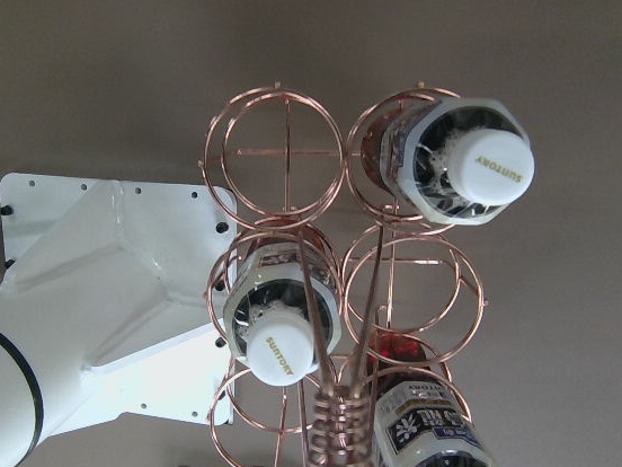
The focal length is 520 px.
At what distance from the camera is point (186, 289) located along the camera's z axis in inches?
20.23

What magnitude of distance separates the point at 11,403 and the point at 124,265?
21.0 cm

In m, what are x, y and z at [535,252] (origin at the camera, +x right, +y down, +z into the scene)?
(0.199, 0.017, 0.470)

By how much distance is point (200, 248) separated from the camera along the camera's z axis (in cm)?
51.2

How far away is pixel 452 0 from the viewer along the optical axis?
0.450m

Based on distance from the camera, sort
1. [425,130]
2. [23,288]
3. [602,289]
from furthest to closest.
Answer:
[602,289] → [23,288] → [425,130]

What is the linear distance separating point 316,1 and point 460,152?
30.1 cm

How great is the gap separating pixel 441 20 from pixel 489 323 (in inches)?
10.68

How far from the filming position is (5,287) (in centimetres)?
36.6

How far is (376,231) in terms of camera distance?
1.613ft

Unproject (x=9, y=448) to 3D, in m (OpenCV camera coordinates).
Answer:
(-0.171, 0.122, 0.290)

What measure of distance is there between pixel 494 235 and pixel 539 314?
0.083 meters

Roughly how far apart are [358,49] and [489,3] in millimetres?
113

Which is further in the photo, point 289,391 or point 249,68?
point 289,391

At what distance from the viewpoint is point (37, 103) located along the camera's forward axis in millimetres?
532

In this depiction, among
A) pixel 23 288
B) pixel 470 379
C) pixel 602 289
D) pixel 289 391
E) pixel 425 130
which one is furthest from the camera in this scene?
pixel 289 391

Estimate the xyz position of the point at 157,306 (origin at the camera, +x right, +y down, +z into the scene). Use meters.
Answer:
(-0.141, 0.067, 0.477)

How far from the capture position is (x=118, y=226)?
519 millimetres

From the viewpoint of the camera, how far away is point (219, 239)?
1.666 feet

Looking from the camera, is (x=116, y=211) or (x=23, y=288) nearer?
(x=23, y=288)

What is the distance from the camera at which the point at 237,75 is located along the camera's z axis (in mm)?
492

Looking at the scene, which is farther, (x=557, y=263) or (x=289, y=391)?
(x=289, y=391)

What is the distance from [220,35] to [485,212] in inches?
13.53
